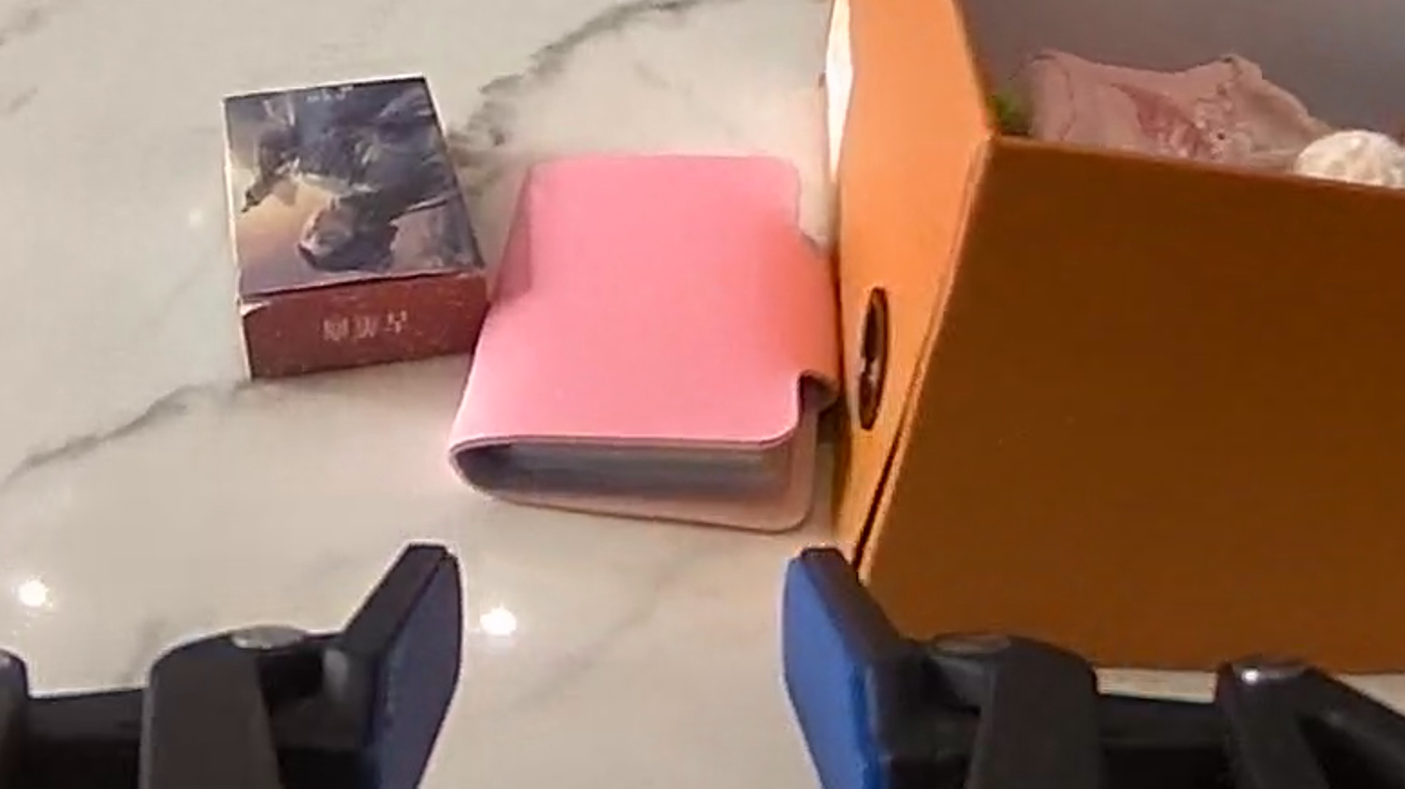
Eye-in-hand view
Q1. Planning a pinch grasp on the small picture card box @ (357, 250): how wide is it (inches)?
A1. 2.2

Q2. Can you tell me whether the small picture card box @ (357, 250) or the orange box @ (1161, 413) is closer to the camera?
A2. orange box

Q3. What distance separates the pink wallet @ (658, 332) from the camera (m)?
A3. 0.292

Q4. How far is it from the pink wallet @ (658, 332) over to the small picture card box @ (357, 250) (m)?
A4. 0.070

